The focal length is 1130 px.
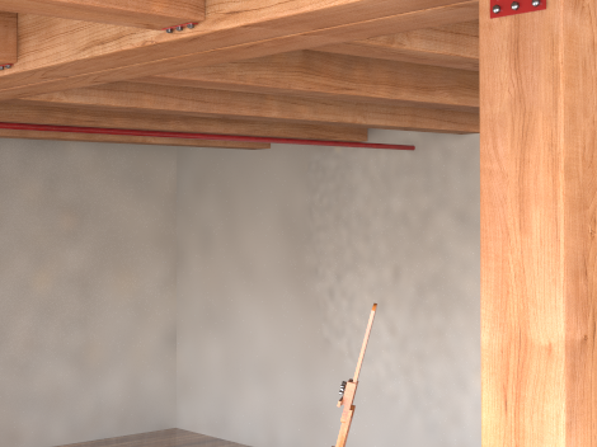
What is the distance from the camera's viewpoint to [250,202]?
11940 mm

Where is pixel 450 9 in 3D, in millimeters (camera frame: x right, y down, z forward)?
(480, -677, 3523)

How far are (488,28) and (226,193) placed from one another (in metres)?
9.23

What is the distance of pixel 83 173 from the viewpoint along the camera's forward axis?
1225 cm

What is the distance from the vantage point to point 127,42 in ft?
14.5

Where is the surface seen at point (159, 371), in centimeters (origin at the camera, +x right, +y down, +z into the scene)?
(-157, 167, 1288)

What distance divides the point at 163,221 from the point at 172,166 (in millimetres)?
637

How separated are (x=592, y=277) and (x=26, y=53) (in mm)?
3004

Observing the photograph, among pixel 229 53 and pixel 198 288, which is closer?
pixel 229 53

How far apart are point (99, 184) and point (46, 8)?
8.72m

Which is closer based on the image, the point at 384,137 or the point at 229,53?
the point at 229,53

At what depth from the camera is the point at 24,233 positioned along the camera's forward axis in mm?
11819

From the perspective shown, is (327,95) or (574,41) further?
(327,95)

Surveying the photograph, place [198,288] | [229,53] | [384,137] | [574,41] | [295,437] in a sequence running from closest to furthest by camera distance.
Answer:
[574,41] < [229,53] < [384,137] < [295,437] < [198,288]

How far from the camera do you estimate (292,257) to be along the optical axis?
11409 millimetres

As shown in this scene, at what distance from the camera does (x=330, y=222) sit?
11.0 metres

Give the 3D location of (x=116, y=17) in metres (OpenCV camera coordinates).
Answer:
(-0.63, -0.72, 3.92)

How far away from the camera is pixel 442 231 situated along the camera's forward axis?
9.82 metres

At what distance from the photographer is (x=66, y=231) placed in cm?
1213

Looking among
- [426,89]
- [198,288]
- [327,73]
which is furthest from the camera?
[198,288]

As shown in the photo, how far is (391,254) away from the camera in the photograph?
1031cm

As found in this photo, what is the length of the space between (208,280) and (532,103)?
382 inches

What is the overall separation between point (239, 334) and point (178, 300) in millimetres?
1203
